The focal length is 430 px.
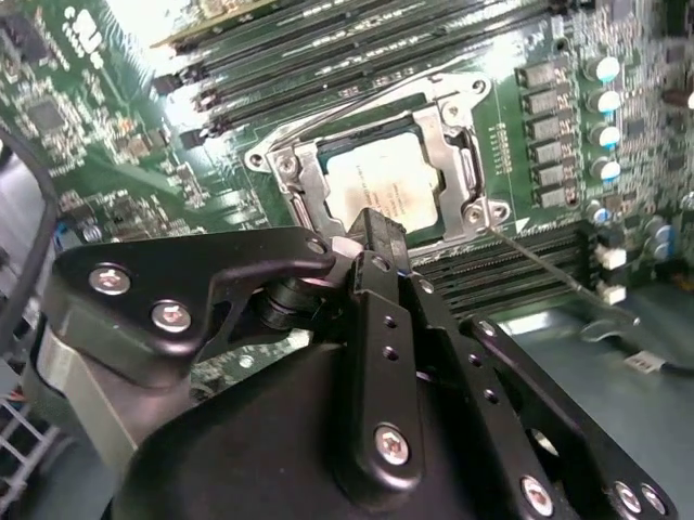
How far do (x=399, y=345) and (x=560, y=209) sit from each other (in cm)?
14.2

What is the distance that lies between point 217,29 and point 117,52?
41mm

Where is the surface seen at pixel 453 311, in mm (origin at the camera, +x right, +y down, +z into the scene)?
(55, 28, 220)

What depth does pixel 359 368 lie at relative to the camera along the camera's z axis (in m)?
0.078

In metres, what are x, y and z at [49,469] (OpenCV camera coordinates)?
(-0.171, 0.123, 0.245)

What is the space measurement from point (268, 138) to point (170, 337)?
0.127 metres

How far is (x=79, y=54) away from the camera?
0.537ft

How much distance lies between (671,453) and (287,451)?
0.521 feet

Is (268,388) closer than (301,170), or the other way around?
(268,388)

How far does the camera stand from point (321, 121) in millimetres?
174

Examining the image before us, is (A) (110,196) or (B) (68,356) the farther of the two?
(A) (110,196)

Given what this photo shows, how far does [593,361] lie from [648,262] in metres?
0.059

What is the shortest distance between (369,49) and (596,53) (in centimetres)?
8.7

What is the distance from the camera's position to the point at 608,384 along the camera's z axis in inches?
7.18

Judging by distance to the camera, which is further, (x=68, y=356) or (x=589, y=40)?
(x=589, y=40)

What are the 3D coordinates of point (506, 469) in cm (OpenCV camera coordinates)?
(2.6, 3.5, 6.9)

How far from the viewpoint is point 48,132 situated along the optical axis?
17.9 centimetres

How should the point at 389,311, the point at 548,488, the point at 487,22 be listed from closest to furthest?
the point at 548,488, the point at 389,311, the point at 487,22

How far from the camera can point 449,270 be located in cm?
20.8

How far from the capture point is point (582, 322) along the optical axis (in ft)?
0.694

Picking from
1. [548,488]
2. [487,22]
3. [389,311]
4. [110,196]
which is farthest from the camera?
[110,196]

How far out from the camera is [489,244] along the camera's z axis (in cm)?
20.4

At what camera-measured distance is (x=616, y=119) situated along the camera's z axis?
175mm
